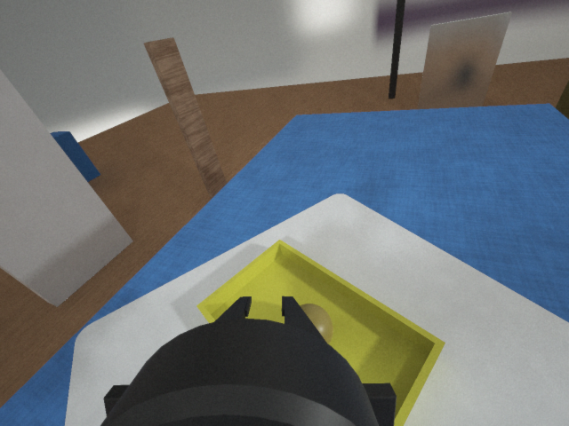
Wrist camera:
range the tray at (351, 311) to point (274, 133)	259.6 centimetres
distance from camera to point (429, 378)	18.9 centimetres
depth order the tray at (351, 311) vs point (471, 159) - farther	Point (471, 159)
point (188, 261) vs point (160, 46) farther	Point (160, 46)
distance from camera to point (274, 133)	264.2 centimetres
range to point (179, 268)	32.8 centimetres
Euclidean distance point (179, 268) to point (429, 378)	29.5 centimetres
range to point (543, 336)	19.8 centimetres
